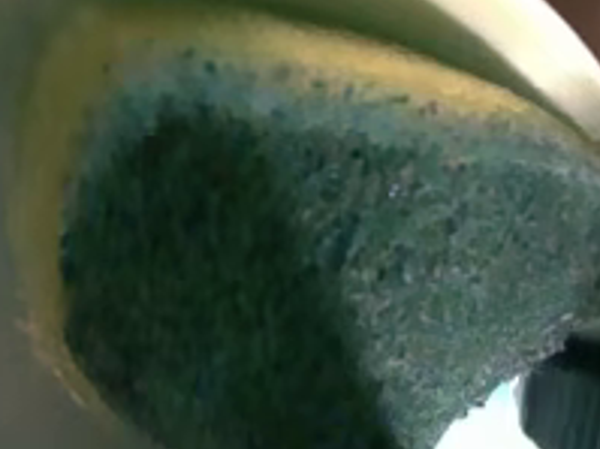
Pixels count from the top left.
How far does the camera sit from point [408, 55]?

0.08 metres

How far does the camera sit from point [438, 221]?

0.07 metres

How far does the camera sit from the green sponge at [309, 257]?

0.07 metres

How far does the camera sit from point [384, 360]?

0.07 metres

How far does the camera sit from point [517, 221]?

0.08 metres

